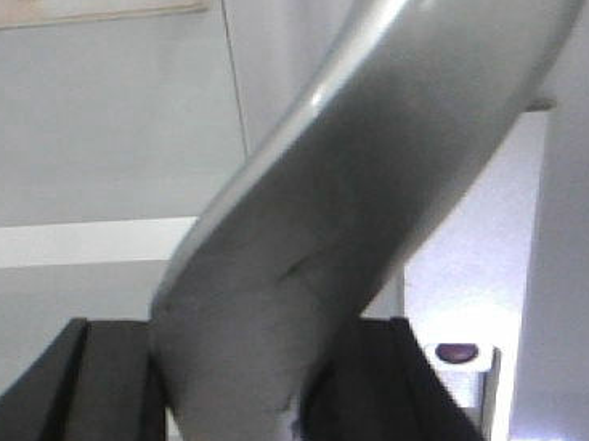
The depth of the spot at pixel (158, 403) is 9.7 centimeters.
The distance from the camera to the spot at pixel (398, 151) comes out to 8.0 centimeters.
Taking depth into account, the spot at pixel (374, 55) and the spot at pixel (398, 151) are 1.0 centimeters apart.
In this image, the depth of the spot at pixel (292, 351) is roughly 9.4 centimeters.
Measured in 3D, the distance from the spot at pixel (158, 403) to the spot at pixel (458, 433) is 3.5 centimeters.
